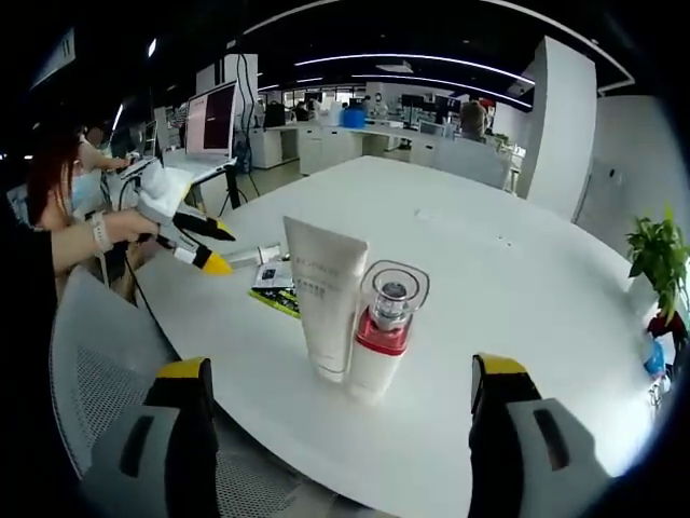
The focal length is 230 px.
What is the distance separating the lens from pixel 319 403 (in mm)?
210

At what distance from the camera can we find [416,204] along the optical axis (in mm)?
621

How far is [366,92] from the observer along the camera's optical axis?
176.91 inches

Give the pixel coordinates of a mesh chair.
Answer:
[96, 377]

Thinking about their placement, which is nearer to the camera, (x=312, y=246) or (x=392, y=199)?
(x=312, y=246)

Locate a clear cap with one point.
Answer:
(383, 324)

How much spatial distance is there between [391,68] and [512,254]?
6.063m

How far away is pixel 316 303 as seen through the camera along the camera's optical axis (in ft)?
0.525

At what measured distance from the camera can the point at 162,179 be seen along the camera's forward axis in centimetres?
20.7

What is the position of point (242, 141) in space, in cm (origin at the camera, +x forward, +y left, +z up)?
(328.3, 174.0, 201.0)

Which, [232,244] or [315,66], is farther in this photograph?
[315,66]

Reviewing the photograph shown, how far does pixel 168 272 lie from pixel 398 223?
52.4cm

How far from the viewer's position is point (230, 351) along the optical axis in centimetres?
25.3

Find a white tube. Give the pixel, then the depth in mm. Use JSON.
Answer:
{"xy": [323, 297], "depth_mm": 153}

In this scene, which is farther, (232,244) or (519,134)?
(519,134)

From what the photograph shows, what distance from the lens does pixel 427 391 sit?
0.711ft

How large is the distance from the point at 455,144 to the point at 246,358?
128.8 cm

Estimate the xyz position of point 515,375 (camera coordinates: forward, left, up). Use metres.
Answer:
(0.069, -0.076, -0.051)

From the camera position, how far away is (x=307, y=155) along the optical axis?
290.4 centimetres

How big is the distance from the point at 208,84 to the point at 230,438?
5076mm
